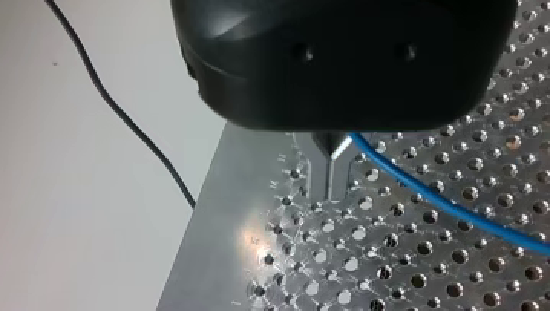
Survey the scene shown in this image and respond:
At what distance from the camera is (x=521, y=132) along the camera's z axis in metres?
0.292

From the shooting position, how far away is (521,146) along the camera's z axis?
0.288 metres

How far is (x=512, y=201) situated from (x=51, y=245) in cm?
79.9

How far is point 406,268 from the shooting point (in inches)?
10.78

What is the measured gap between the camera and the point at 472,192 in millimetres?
286

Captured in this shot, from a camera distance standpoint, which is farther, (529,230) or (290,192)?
(290,192)

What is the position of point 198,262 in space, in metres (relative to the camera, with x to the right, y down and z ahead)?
(-0.050, 0.070, 0.304)

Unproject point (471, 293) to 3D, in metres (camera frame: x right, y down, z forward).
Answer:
(0.112, 0.079, 0.261)

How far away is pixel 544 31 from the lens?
1.033 ft

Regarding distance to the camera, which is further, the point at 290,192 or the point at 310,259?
the point at 290,192

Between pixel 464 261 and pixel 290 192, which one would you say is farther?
pixel 290 192

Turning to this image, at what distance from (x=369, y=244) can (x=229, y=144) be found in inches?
4.77

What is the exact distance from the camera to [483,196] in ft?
0.920

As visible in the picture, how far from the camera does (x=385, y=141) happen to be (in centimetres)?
30.8

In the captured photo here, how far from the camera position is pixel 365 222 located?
29.0cm

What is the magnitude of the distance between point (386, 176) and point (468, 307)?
0.090 m

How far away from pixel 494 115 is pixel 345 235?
125 millimetres
